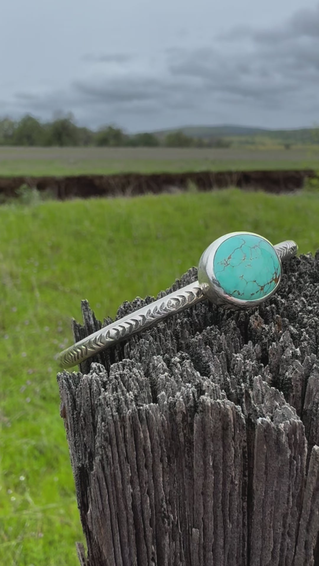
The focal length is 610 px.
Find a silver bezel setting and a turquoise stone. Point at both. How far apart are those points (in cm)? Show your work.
Silver bezel setting: at (214, 284), depth ≈ 13.1 cm
Turquoise stone: at (247, 266), depth ≈ 13.4 cm
Gap across the image ≈ 0.8 cm
Depth gap = 13.4 - 13.1 = 0.3 cm
Total distance = √(gap across the image² + depth gap²) = √(0.8² + 0.3²) = 0.9 cm
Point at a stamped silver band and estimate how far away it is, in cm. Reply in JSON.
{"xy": [205, 288], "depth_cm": 13.2}
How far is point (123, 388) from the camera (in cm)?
10.5
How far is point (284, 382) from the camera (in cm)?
10.9
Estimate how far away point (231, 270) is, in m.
0.134
